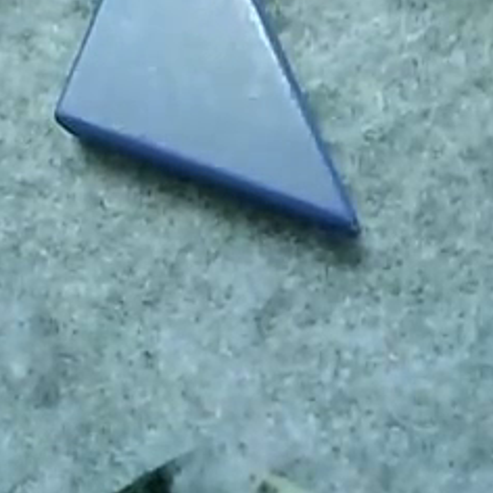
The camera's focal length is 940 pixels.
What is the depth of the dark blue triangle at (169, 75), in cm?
13.1
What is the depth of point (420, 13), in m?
0.135
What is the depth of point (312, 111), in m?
0.137
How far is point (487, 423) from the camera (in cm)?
12.9
